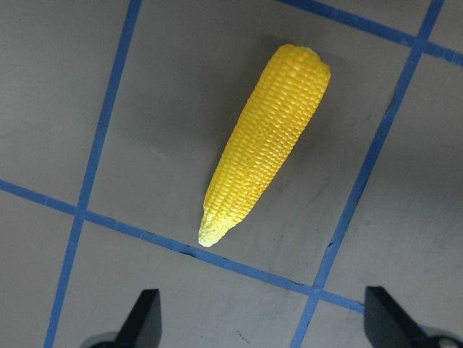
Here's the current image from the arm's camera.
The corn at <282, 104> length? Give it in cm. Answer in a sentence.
Physically, the corn at <282, 104> is about 17.8 cm in length.
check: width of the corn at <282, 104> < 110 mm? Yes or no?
yes
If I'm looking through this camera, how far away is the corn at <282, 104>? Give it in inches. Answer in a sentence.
Along the camera's viewing axis, the corn at <282, 104> is 9.8 in out.
